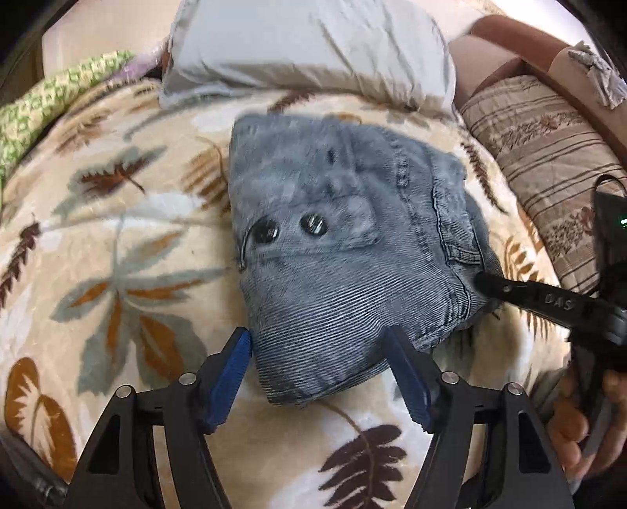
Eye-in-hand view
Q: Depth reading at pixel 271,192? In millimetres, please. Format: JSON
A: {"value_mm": 144}
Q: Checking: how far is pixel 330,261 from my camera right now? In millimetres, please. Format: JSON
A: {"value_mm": 130}
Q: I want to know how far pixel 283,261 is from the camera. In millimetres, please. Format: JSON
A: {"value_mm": 129}
